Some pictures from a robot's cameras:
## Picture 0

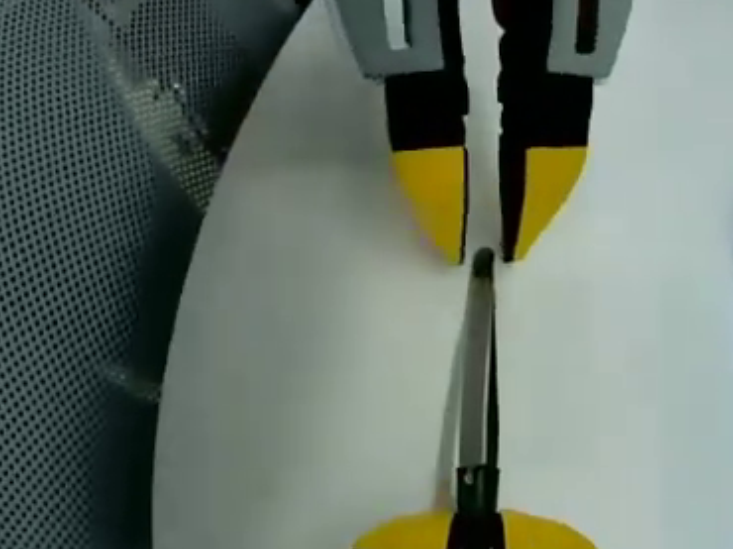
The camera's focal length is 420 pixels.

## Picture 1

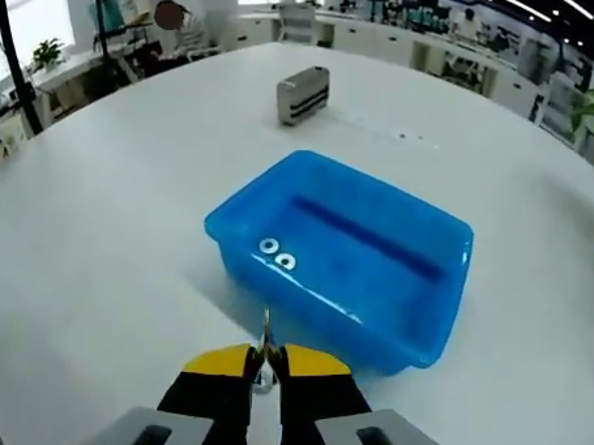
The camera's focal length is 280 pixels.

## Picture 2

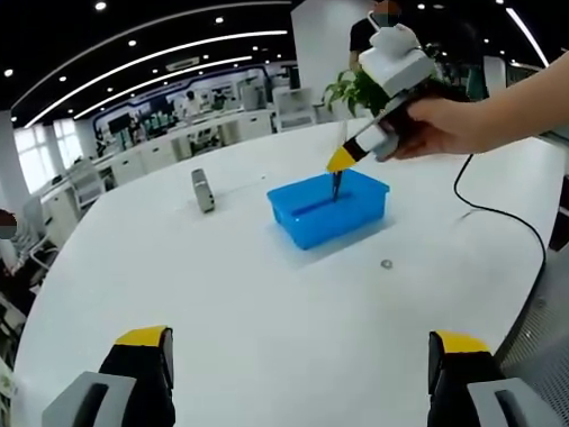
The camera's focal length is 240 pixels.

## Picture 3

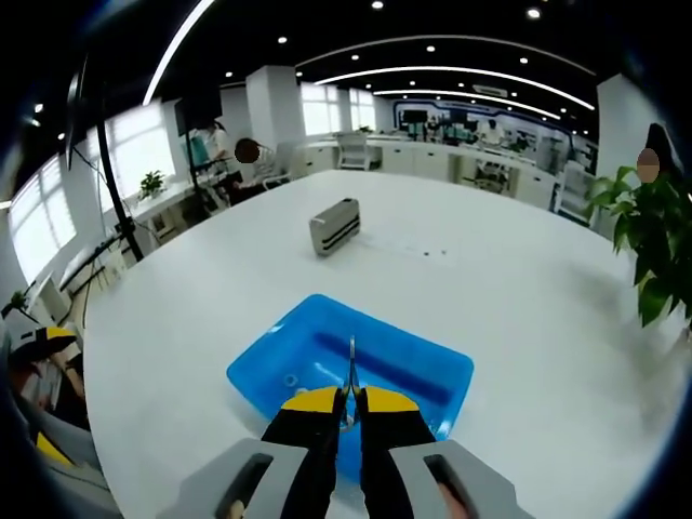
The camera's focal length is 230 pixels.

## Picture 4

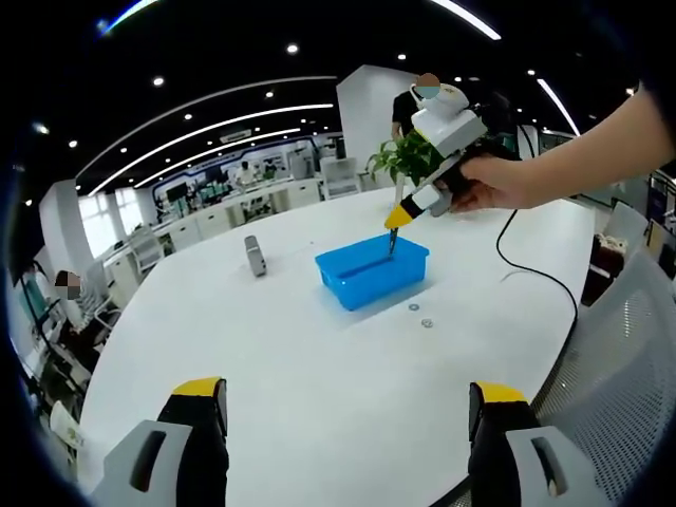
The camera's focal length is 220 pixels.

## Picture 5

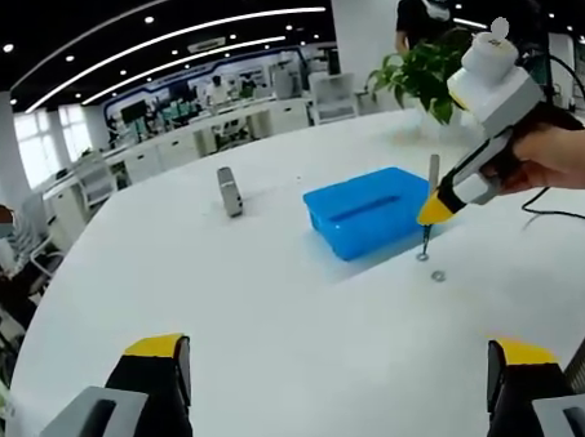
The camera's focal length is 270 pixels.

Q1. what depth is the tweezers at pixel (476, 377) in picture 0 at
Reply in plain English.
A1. 0.130 m.

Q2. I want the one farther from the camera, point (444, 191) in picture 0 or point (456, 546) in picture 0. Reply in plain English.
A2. Point (444, 191) in picture 0 is further away.

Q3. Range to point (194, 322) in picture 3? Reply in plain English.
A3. It's about 0.274 m away.

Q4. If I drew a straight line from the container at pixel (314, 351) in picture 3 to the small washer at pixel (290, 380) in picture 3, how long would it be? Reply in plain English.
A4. Roughly 0.040 m in a straight line.

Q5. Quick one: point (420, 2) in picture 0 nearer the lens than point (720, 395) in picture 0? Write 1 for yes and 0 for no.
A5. 1

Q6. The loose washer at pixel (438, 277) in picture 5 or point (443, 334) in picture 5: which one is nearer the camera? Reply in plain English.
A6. That would be point (443, 334) in picture 5.

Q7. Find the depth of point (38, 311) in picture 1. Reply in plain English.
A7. 0.156 m.

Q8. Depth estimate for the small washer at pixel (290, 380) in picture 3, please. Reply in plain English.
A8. About 0.204 m.

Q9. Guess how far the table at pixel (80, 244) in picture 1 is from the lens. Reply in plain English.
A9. It's 0.214 m away.

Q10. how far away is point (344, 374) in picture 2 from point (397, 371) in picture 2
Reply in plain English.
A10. About 0.047 m.

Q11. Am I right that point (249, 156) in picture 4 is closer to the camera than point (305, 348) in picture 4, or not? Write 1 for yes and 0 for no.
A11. 0

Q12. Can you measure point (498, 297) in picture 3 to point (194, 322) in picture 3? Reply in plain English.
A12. Just about 0.438 m.

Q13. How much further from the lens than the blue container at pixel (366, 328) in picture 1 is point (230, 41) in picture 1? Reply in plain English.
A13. 2.750 m behind.

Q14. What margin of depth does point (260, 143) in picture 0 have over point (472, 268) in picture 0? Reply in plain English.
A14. About 0.037 m.

